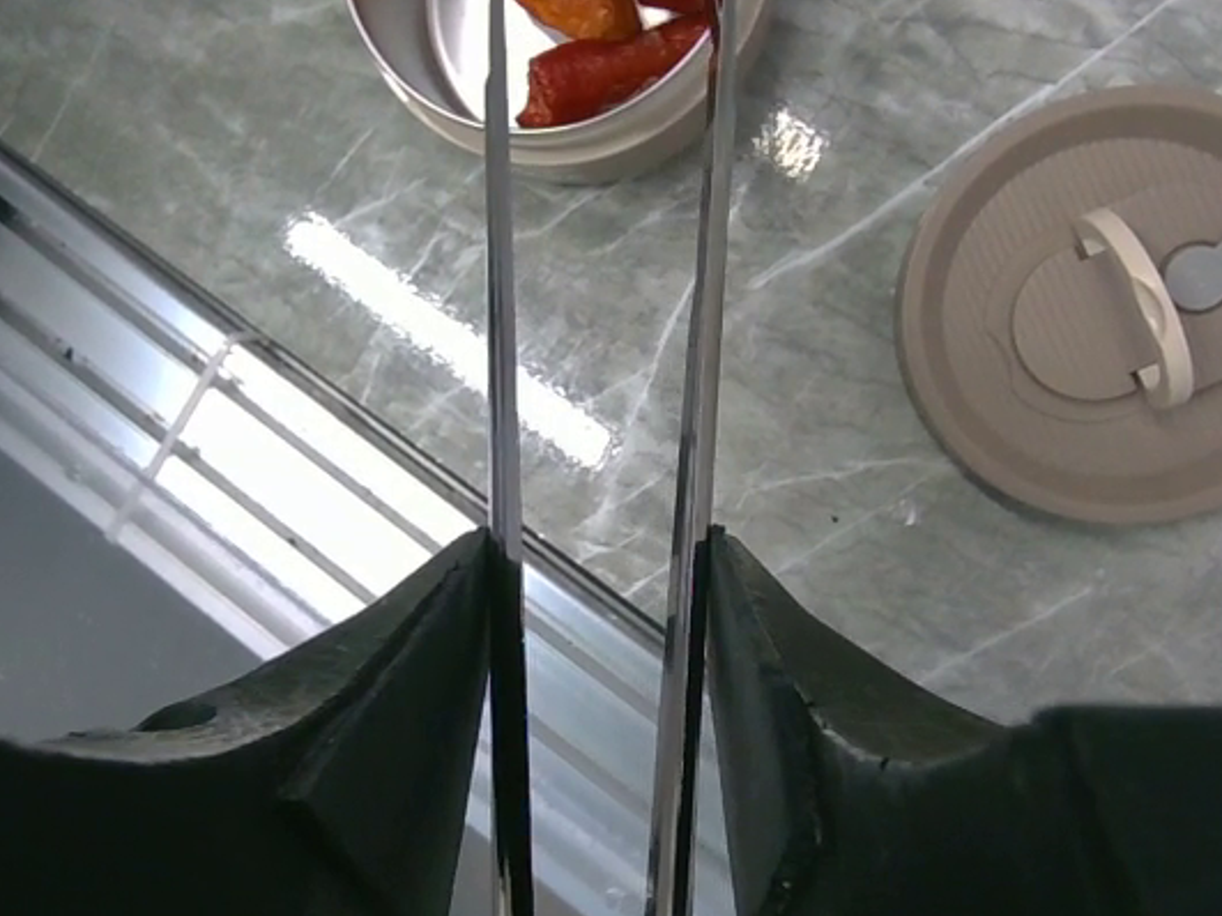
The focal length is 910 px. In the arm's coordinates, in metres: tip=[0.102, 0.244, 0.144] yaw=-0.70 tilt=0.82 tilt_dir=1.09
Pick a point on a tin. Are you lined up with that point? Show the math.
Tin: at (567, 139)
Going straight down, the gripper lands at: (716, 470)
Gap right in the image ≈ -0.032 m
Gap up in the image ≈ 0.091 m
Image right, in the arm's axes = (cos(yaw), sin(yaw)) = (cos(-0.70), sin(-0.70)) = (0.765, -0.644)
Image up, in the arm's axes = (-sin(yaw), cos(yaw)) = (0.644, 0.765)
Move = gap right · image right + gap up · image up = -0.032 · (0.765, -0.644) + 0.091 · (0.644, 0.765) = (0.034, 0.090) m
Goal = tip + move = (0.102, 0.244) + (0.034, 0.090) = (0.136, 0.334) m
Distance to move = √(0.034² + 0.090²) = 0.096 m
Lined up (within 0.02 m)? 0.096 ≥ 0.02, so no
